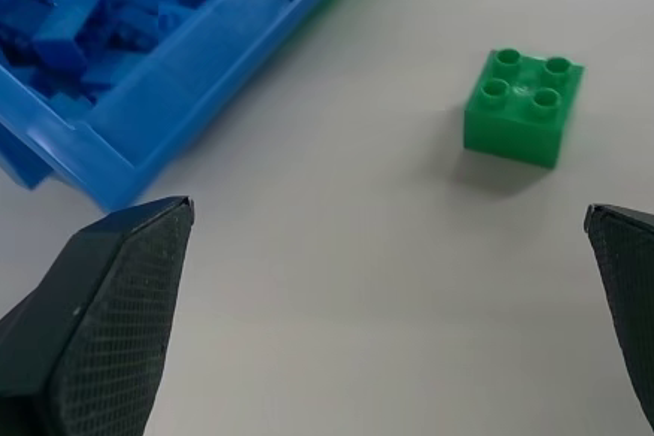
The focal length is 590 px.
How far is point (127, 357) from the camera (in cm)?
7.2
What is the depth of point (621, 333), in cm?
9.1
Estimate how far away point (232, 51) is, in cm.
19.9
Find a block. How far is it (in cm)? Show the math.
Position in the image: (523, 96)
Edge pixels: (472, 92), (567, 116)
Span in pixels = √((567 - 472)² + (116 - 92)²) = 98 px
True span ≈ 3.1 cm
Distance from the camera = focal length × true span / span in pixels = 590 × 3.1 / 98 = 18.7 cm
